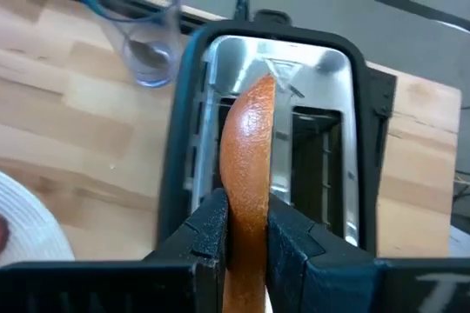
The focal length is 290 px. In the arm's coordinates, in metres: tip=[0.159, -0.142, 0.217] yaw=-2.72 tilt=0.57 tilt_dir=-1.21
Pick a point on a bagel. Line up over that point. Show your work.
Bagel: at (251, 164)
Going straight down, the gripper lands at: (247, 206)
Gap right in the image ~ -0.001 m
Gap up in the image ~ 0.012 m
Image right, in the arm's axes = (cos(yaw), sin(yaw)) = (cos(-2.72), sin(-2.72)) = (-0.912, -0.409)
Image up, in the arm's axes = (-sin(yaw), cos(yaw)) = (0.409, -0.912)
Move = gap right * image right + gap up * image up = -0.001 * (-0.912, -0.409) + 0.012 * (0.409, -0.912) = (0.006, -0.011) m
Target = tip + move = (0.159, -0.142) + (0.006, -0.011) = (0.165, -0.153) m
Length of the move = sqrt(0.006**2 + (-0.011)**2) = 0.013 m
Lined up before the move (within 0.02 m)? 0.013 < 0.02, so yes
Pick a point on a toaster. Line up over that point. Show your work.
Toaster: at (195, 113)
Going straight down, the gripper lands at: (247, 206)
Gap right in the image ~ -0.024 m
Gap up in the image ~ 0.057 m
Image right, in the arm's axes = (cos(yaw), sin(yaw)) = (cos(-2.72), sin(-2.72)) = (-0.912, -0.409)
Image up, in the arm's axes = (-sin(yaw), cos(yaw)) = (0.409, -0.912)
Move = gap right * image right + gap up * image up = -0.024 * (-0.912, -0.409) + 0.057 * (0.409, -0.912) = (0.045, -0.042) m
Target = tip + move = (0.159, -0.142) + (0.045, -0.042) = (0.204, -0.184) m
Length of the move = sqrt(0.045**2 + (-0.042)**2) = 0.062 m
Lined up before the move (within 0.02 m)? 0.062 >= 0.02, so no
